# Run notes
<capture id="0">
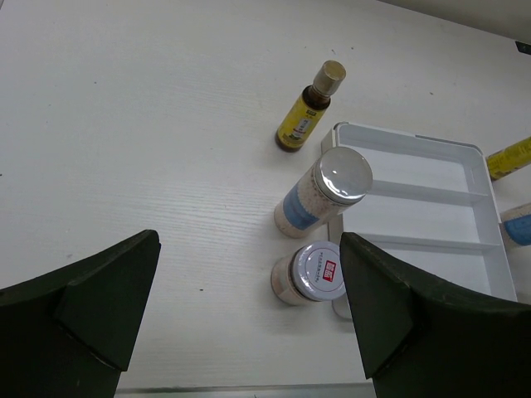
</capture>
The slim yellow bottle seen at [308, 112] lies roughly 11.3 inches from the fingertips.
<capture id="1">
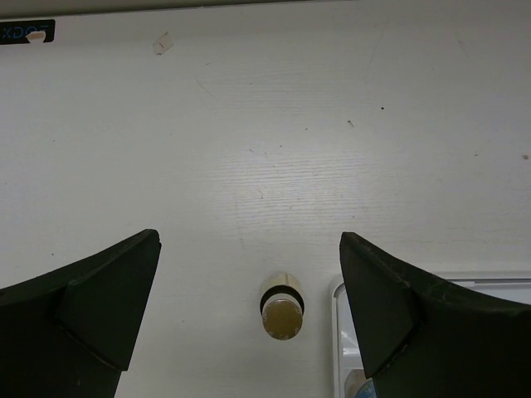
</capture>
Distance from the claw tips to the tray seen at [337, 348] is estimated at 9.1 inches.
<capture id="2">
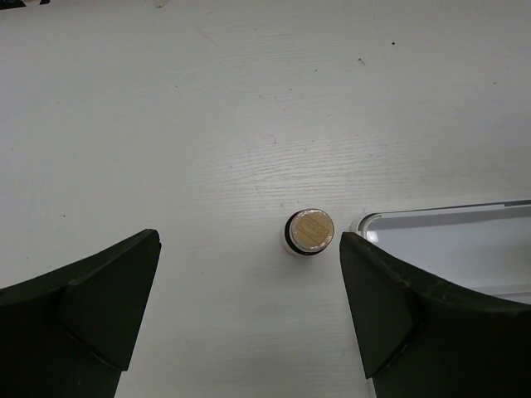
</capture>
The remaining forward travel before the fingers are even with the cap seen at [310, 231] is 1.5 inches.
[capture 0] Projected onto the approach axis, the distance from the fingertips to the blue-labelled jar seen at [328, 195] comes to 4.7 inches.
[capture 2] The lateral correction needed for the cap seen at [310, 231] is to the right.
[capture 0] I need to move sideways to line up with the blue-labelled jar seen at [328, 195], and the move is 2.7 inches to the right.
